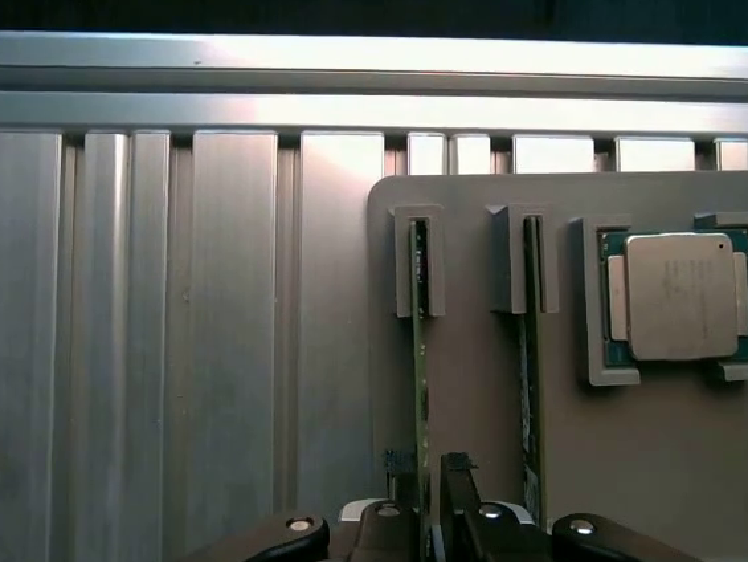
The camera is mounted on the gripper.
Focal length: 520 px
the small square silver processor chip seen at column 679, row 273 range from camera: 0.17 metres
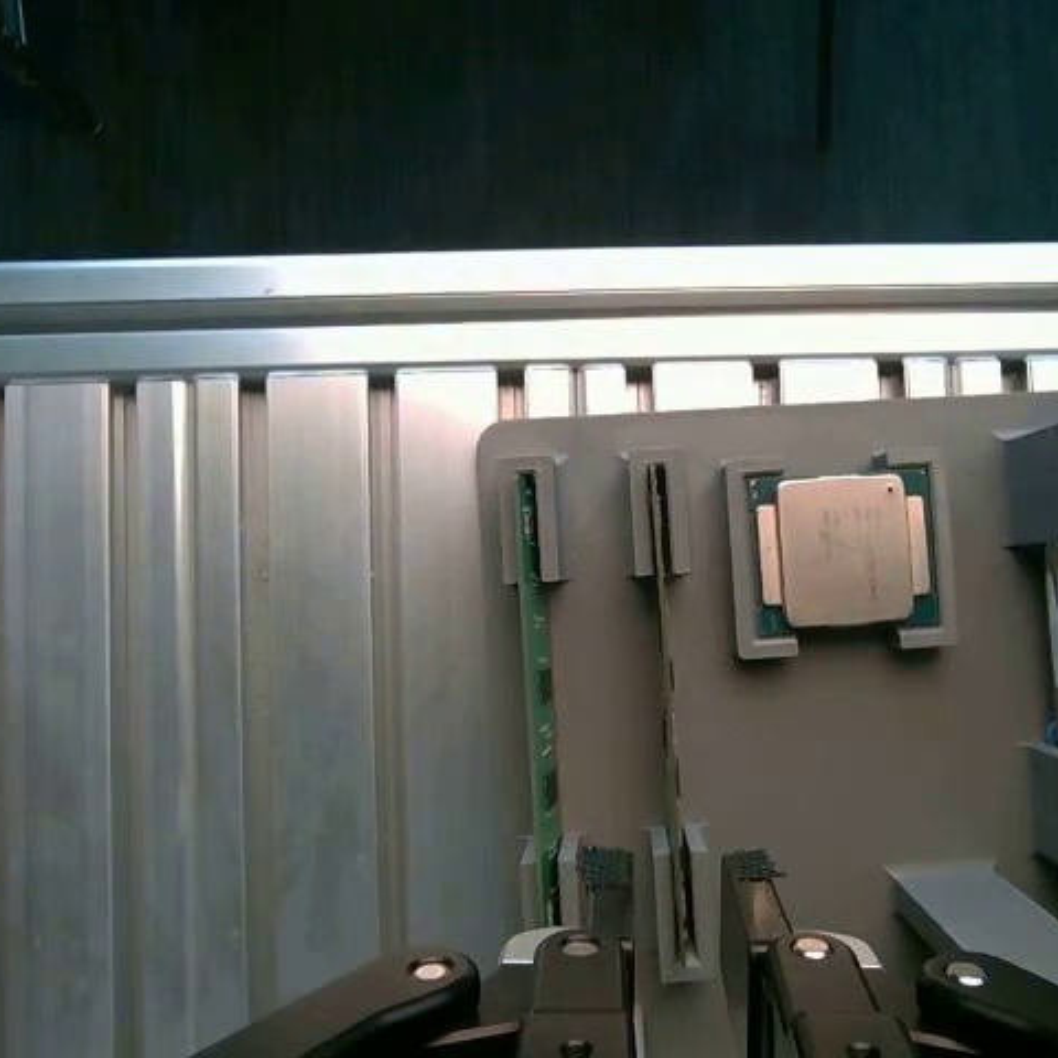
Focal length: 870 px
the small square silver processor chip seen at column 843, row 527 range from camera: 0.25 metres
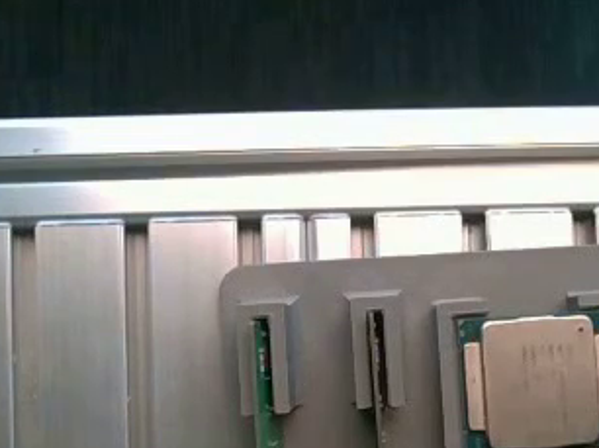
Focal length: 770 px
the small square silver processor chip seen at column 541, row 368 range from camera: 0.25 metres
